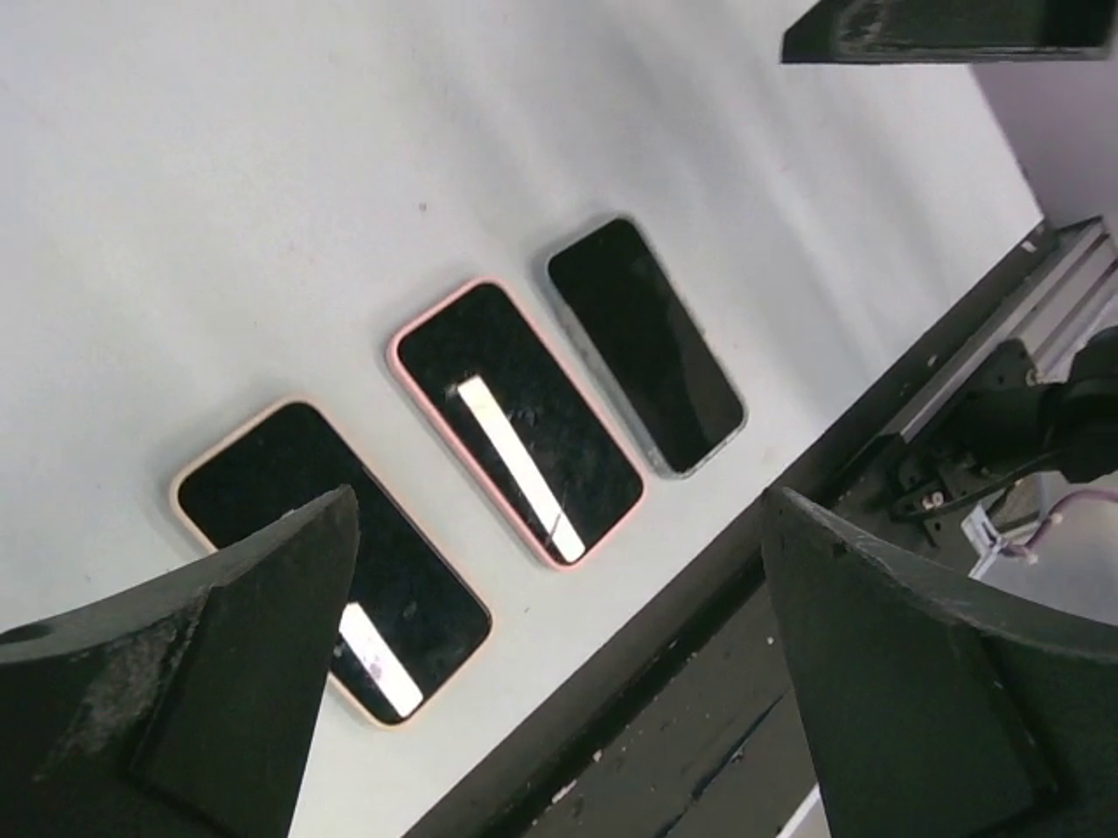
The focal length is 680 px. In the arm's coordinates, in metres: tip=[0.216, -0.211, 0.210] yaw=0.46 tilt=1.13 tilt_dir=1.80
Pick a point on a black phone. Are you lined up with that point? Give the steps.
Black phone: pixel (622, 313)
Where the gripper would land if lowered straight down: (391, 534)
Gap right in the image ≈ 0.123 m
Gap up in the image ≈ 0.124 m
Image right, in the arm's axes = (cos(yaw), sin(yaw)) = (cos(0.46), sin(0.46)) = (0.896, 0.444)
Image up, in the arm's axes = (-sin(yaw), cos(yaw)) = (-0.444, 0.896)
Move = gap right × image right + gap up × image up = 0.123 × (0.896, 0.444) + 0.124 × (-0.444, 0.896) = (0.055, 0.166) m
Target = tip + move = (0.216, -0.211) + (0.055, 0.166) = (0.271, -0.045) m
Distance to move = √(0.055² + 0.166²) = 0.175 m
Lined up (within 0.02 m)? 0.175 ≥ 0.02, so no
